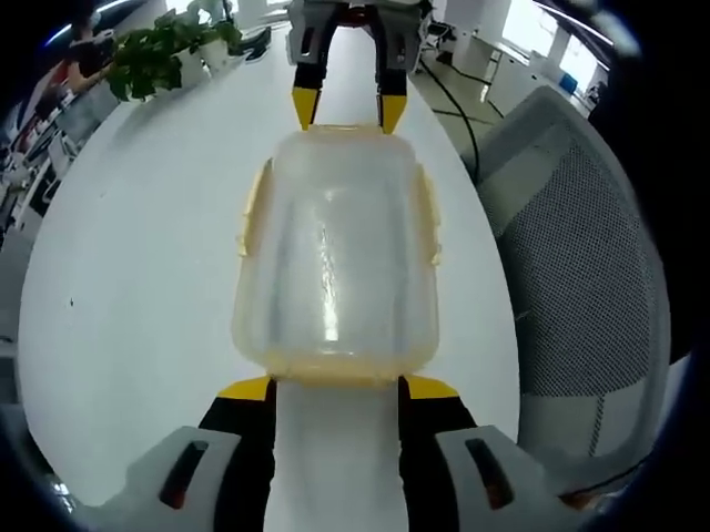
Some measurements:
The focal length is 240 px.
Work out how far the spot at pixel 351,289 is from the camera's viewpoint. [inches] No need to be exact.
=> It's about 7 in away.
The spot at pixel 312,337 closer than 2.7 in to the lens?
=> nope
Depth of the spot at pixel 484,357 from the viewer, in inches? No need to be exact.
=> The camera is 7 in from the spot at pixel 484,357.
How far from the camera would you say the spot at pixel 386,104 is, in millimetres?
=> That's 155 mm.
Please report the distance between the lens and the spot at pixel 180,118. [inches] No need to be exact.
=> Roughly 12 in.
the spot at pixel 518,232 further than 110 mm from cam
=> yep
